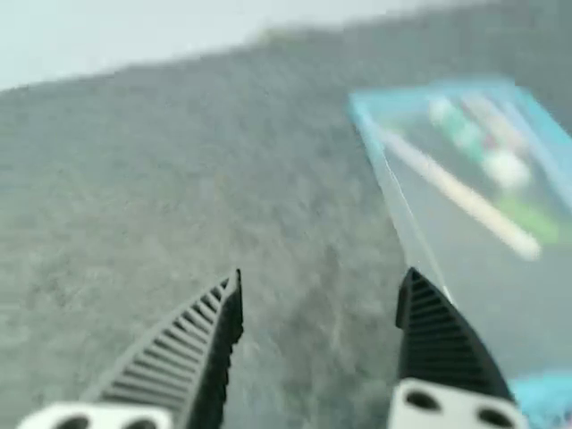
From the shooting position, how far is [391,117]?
33.0 centimetres

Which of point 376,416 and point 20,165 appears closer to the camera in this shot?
point 376,416

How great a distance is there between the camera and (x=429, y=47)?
0.396 metres

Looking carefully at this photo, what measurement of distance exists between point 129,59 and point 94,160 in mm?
149

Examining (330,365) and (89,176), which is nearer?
(330,365)

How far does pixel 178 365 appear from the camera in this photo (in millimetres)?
87

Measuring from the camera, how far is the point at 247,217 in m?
0.272

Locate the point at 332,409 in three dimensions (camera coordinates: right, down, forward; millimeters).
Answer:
(22, 89, 187)

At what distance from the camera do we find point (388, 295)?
22.3 centimetres

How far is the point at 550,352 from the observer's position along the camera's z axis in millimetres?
195

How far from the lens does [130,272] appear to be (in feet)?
0.821

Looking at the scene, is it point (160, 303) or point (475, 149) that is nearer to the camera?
point (160, 303)

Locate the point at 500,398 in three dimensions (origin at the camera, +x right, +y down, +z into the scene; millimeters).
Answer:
(40, 34, 76)

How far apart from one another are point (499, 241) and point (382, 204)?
7.2cm

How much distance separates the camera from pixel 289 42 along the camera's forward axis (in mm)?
427

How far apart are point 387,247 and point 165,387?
0.185 meters

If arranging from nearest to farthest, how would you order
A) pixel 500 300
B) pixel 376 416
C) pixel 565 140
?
1. pixel 376 416
2. pixel 500 300
3. pixel 565 140

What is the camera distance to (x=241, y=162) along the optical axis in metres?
0.310

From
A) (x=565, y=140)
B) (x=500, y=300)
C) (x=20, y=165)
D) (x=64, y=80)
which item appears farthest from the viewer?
(x=64, y=80)

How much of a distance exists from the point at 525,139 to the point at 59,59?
42.8 cm

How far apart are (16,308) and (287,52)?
32.5 centimetres

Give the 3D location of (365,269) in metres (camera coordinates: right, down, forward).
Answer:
(0.046, 0.031, 0.235)

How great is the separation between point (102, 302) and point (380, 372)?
0.528 feet
